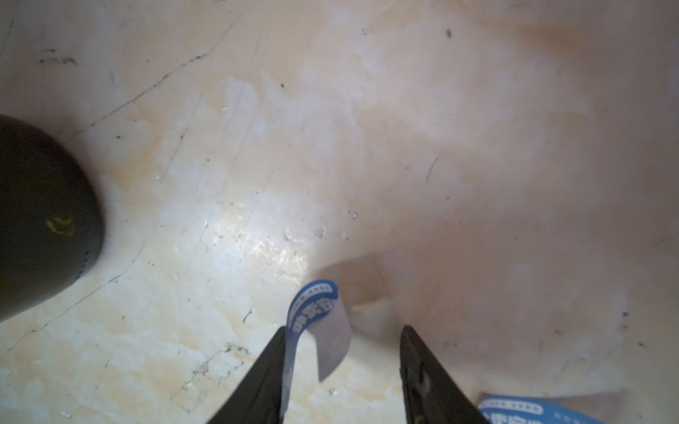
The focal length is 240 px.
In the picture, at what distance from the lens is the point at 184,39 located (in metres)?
0.088

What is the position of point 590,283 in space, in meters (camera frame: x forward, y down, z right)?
(0.091, 0.027, 0.095)

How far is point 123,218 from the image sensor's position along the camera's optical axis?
0.352 feet

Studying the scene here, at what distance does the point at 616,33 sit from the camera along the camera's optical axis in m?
0.074

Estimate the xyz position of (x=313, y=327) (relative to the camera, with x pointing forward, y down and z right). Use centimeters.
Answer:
(9.8, 4.6, -1.2)

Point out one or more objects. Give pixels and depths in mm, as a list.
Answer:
- blue label (316, 318): 93 mm

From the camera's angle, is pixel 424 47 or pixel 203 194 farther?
pixel 203 194

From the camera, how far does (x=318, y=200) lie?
0.314ft

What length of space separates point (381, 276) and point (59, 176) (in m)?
0.135

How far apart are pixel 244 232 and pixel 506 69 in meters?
0.112

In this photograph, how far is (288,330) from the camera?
0.092 meters

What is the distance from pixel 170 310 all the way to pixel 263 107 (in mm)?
101

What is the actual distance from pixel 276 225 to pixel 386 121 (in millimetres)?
58

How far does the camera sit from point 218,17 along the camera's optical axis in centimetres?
8.5

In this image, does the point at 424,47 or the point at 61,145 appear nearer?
the point at 424,47

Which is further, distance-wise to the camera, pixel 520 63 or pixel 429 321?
pixel 429 321

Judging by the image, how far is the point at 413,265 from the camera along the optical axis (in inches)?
3.82

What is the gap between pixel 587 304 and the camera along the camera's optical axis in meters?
0.093
